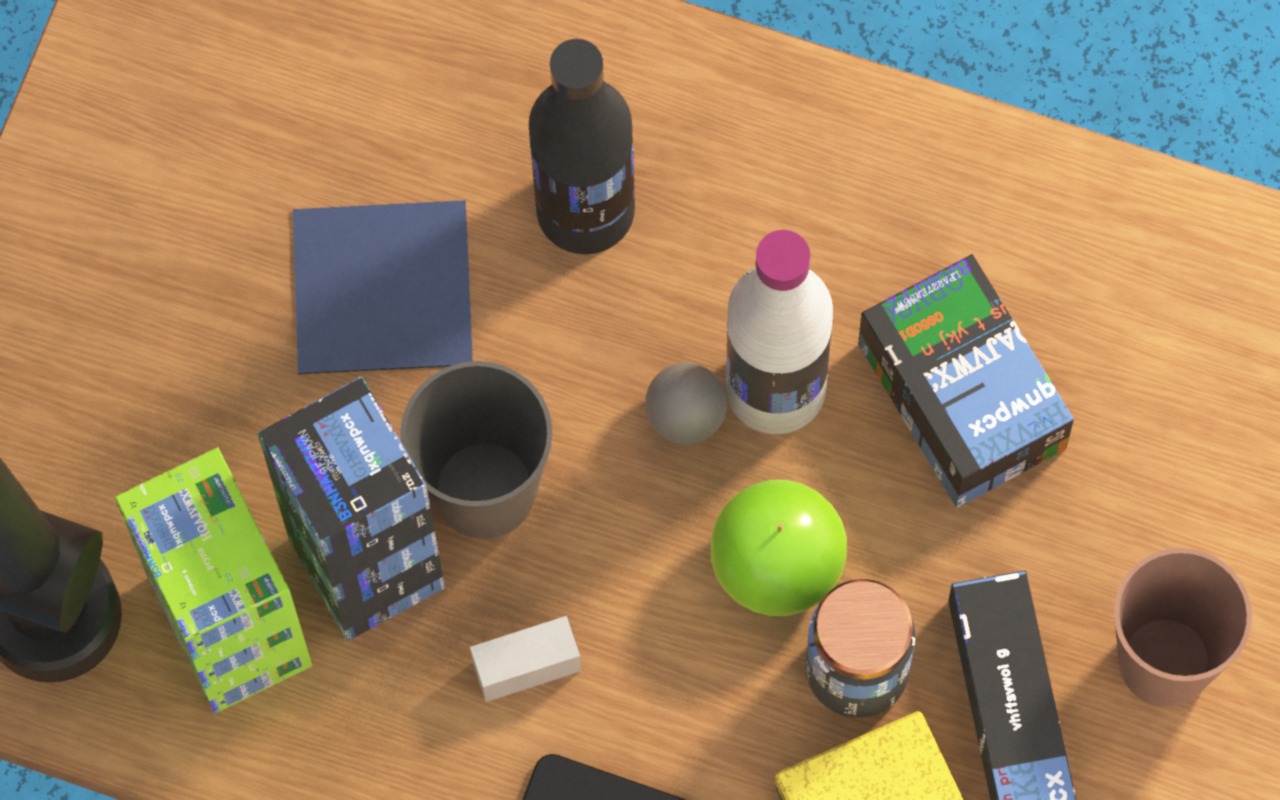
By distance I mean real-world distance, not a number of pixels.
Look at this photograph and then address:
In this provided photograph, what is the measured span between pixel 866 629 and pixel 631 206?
1.046 ft

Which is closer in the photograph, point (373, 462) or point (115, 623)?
point (373, 462)

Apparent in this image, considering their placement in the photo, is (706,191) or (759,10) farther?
(759,10)

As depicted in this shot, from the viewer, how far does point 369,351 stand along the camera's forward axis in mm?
2795

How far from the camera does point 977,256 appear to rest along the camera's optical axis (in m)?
2.812

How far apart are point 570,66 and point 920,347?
286mm

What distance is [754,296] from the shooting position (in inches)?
103.07

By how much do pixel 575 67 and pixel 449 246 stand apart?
0.799 feet

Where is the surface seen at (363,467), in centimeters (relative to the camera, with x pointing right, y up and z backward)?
(-15.1, -3.7, -255.6)

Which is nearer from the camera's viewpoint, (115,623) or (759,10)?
(115,623)

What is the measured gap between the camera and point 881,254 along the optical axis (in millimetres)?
2813

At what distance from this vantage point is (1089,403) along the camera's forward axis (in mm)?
2782

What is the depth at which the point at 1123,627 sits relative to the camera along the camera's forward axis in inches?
105.84

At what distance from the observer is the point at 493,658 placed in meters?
2.701

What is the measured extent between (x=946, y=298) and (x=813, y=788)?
0.299 metres

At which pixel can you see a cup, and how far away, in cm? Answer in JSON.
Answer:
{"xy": [479, 445], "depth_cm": 277.4}

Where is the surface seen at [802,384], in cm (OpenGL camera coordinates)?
(9.4, 0.9, -269.9)

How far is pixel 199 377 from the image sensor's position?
9.165 ft
